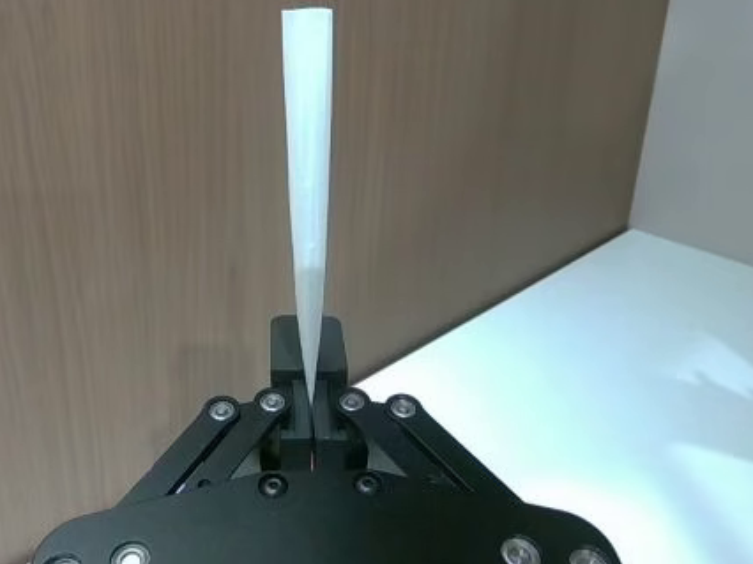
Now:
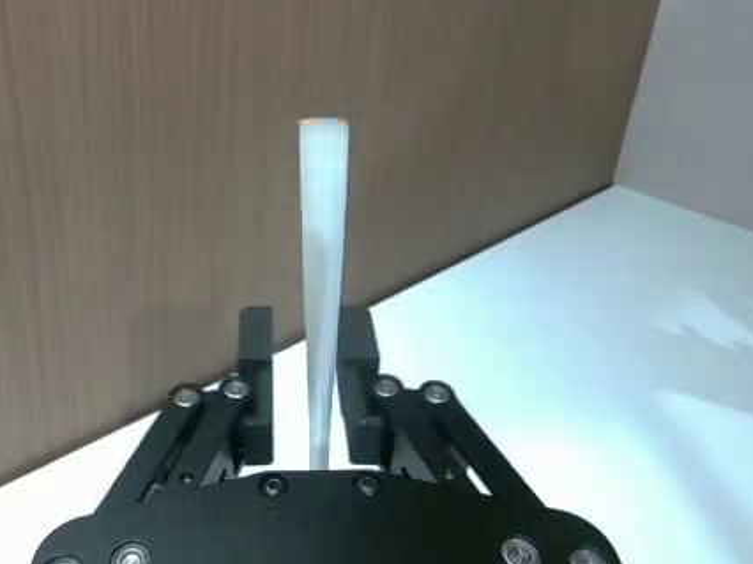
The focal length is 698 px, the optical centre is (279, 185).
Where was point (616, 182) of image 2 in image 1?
[631, 226]
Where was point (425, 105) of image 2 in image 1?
[427, 170]
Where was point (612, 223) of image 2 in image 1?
[627, 267]
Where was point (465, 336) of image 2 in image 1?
[479, 392]
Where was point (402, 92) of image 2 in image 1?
[403, 161]
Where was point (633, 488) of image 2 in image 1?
[645, 546]
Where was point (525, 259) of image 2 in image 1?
[539, 308]
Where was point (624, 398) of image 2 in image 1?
[637, 452]
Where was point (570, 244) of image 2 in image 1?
[584, 291]
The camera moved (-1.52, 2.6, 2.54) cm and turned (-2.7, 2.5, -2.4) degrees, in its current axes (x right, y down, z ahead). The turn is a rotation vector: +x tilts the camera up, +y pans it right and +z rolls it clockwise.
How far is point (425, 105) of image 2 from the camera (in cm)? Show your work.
In image 1: (427, 170)
Lens distortion: small
With the camera's turn undone = (427, 170) rotated by (2.7, -2.5, 2.4) degrees = (397, 143)
Parallax in y = 143 - 105 = 38 px
Pixels from centre = 143 - 185 = -42 px
Depth = (focal length * move down - pixels from centre * move ahead) / parallax = (698 * 2.6 - (-42) * 2.54) / 38 = (1814.8 - (-106.68)) / 38 = 1921.48 / 38 = 50.6 cm
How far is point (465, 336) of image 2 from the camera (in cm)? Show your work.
In image 1: (479, 392)
Lens distortion: small
With the camera's turn undone = (479, 392) rotated by (2.7, -2.5, 2.4) degrees = (436, 362)
Parallax in x = 436 - 465 = -29 px
Pixels from centre = 436 - 279 = 157 px
Depth = (focal length * move right - pixels from centre * move ahead) / parallax = (698 * (-1.52) - 157 * 2.54) / (-29) = (-1060.96 - 398.78) / (-29) = -1459.74 / (-29) = 50.3 cm
